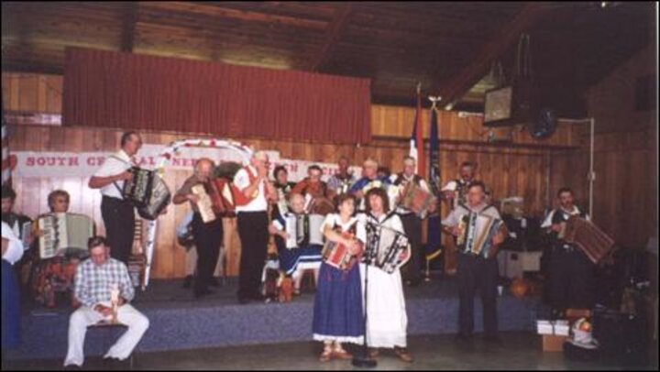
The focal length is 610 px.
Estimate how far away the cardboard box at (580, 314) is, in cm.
685.9
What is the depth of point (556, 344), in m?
6.711
